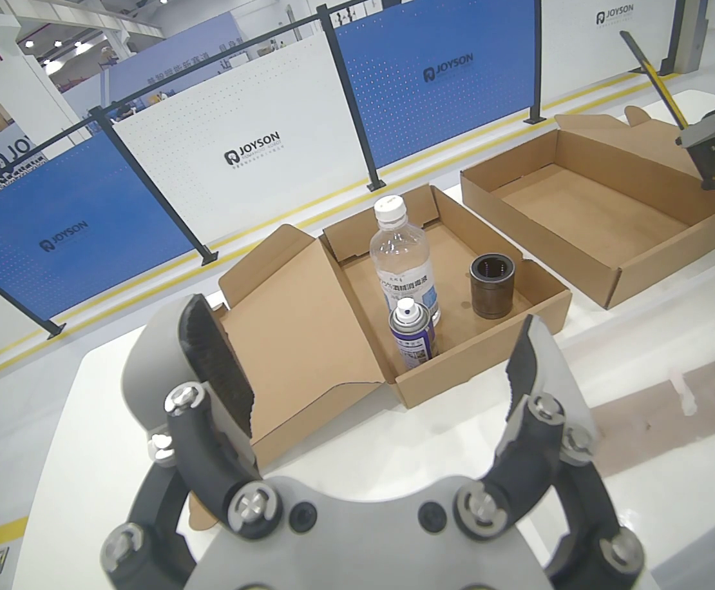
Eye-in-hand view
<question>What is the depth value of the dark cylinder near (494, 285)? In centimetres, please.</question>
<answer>The camera is 34.6 cm from the dark cylinder near (494, 285).</answer>
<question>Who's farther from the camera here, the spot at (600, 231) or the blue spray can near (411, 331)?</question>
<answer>The spot at (600, 231) is deeper.</answer>
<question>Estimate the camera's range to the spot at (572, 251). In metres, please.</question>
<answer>0.355 m.</answer>
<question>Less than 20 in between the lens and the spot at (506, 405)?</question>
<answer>Yes.</answer>
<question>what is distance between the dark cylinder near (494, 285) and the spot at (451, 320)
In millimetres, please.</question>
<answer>About 82 mm, straight-line.</answer>
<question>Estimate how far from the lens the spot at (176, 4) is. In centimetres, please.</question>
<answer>262.2 cm or so.</answer>
